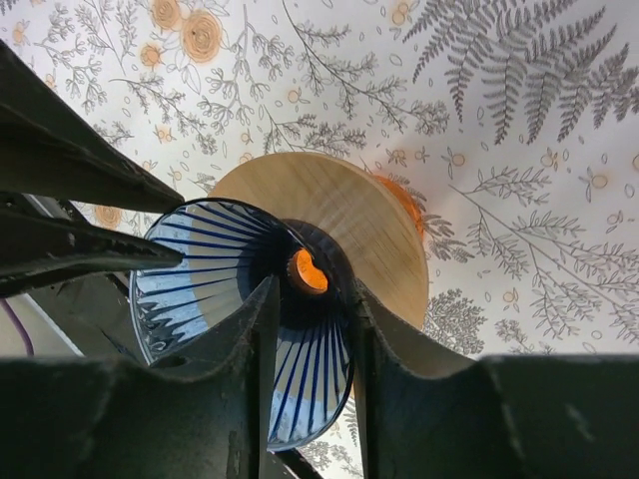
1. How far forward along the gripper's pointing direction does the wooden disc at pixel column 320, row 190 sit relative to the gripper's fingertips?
Around 4.1cm forward.
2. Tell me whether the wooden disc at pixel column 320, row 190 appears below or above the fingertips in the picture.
In the picture, the wooden disc at pixel column 320, row 190 is above the fingertips.
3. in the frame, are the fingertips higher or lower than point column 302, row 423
In the frame, the fingertips appear higher than point column 302, row 423.
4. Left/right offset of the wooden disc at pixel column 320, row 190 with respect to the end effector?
Close to 0.4cm right.
